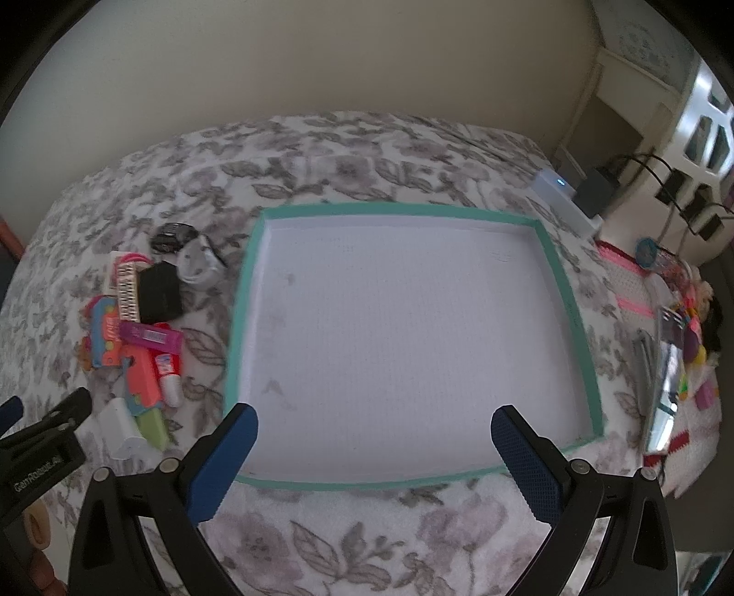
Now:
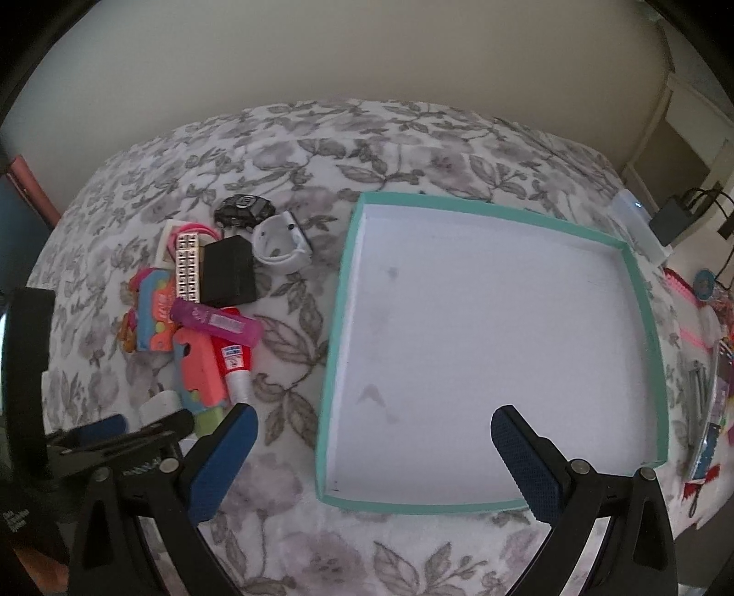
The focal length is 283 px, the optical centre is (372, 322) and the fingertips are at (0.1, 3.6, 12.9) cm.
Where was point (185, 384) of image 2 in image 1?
[130, 391]
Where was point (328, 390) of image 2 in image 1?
[231, 386]
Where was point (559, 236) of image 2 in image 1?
[464, 223]
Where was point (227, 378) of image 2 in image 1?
[161, 382]
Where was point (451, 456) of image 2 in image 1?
[347, 438]
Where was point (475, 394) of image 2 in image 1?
[368, 379]
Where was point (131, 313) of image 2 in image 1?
[88, 336]
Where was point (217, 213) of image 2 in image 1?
[152, 242]
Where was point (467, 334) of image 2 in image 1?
[359, 326]
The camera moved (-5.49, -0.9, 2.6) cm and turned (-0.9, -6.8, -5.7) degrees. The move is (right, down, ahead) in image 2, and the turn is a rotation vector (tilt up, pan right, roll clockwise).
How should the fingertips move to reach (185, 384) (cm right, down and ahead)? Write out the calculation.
Match in image 1: (130, 391)
Lens distortion: too large to triangulate
Depth ≈ 17.3 cm
Right of the camera ≈ -13.8 cm
Down from the camera ≈ 4.6 cm
From the fingertips = (right, down, depth) − fingertips = (-13.8, 4.6, 17.3) − (0.1, 3.6, 12.9) = (-13.9, 1.0, 4.4) cm
Between the fingers? no
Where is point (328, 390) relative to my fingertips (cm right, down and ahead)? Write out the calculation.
Match in image 1: (231, 386)
Lens distortion: too large to triangulate
Depth ≈ 16.1 cm
Right of the camera = (x − centre x) × depth / focal length = (328 − 372) × 16.1 / 283 = -2.5 cm
Down from the camera = (y − centre y) × depth / focal length = (390 − 322) × 16.1 / 283 = 3.9 cm
From the fingertips = (right, down, depth) − fingertips = (-2.5, 3.9, 16.1) − (0.1, 3.6, 12.9) = (-2.6, 0.3, 3.2) cm
Between the fingers? no
